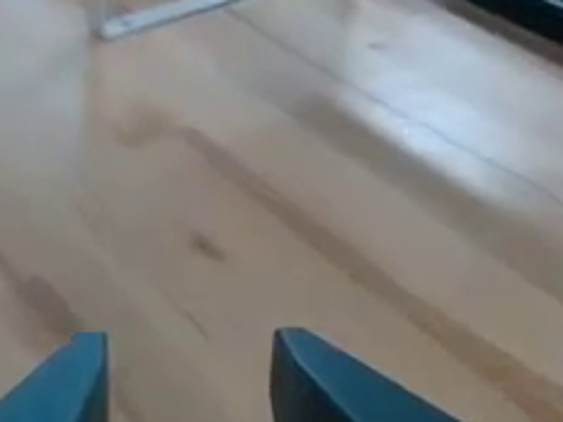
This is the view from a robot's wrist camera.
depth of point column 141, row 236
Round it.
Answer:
Around 31 centimetres.
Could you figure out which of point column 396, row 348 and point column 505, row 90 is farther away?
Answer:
The more distant is point column 505, row 90.
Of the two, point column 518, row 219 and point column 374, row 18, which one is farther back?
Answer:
That would be point column 374, row 18.
